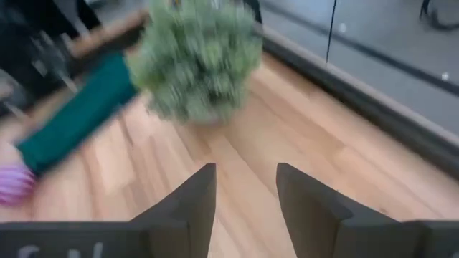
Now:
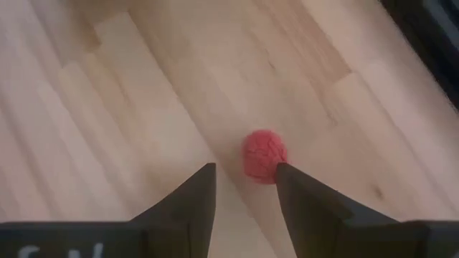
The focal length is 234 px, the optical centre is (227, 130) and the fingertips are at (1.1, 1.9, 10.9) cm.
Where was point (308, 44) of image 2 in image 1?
[317, 136]
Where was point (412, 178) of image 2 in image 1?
[407, 201]
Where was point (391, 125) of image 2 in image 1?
[380, 171]
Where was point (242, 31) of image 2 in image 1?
[280, 135]
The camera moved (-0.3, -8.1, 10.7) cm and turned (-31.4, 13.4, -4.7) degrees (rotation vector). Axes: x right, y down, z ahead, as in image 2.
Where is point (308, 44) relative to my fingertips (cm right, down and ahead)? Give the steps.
In image 1: (317, 136)
Lens distortion: small
Corrected for the turn = (317, 136) rotated by (31.4, -13.4, 4.7) degrees = (270, 5)
Shift in y = 5 - 44 = -39 px
Pixels from centre = 5 - 130 = -125 px
Depth = (focal length * move down - pixels from centre * move ahead) / shift = (234 * (-8.1) - (-125) * 10.7) / (-39) = (-1895.4 - (-1337.5)) / (-39) = -557.9 / (-39) = 14.3 cm
Right of the camera = (x - centre x) * depth / focal length = (308 - 227) * 14.3 / 234 = 5.0 cm
Down from the camera = (y - centre y) * depth / focal length = (44 - 130) * 14.3 / 234 = -5.3 cm
Offset = (right, down, depth) - fingertips = (5.0, -5.3, 14.3) - (1.1, 1.9, 10.9) = (3.9, -7.2, 3.4) cm
If I closed now, would that point be between the fingertips? no
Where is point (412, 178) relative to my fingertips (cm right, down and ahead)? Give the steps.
In image 1: (407, 201)
Lens distortion: small
Corrected for the turn = (407, 201) rotated by (31.4, -13.4, 4.7) degrees = (328, 79)
Shift in y = 79 - 178 = -99 px
Pixels from centre = 79 - 130 = -51 px
Depth = (focal length * move down - pixels from centre * move ahead) / shift = (234 * (-8.1) - (-51) * 10.7) / (-99) = (-1895.4 - (-545.7)) / (-99) = -1349.7 / (-99) = 13.6 cm
Right of the camera = (x - centre x) * depth / focal length = (412 - 227) * 13.6 / 234 = 10.8 cm
Down from the camera = (y - centre y) * depth / focal length = (178 - 130) * 13.6 / 234 = 2.8 cm
Offset = (right, down, depth) - fingertips = (10.8, 2.8, 13.6) - (1.1, 1.9, 10.9) = (9.7, 0.9, 2.7) cm
If I closed now, would that point be between the fingertips? no
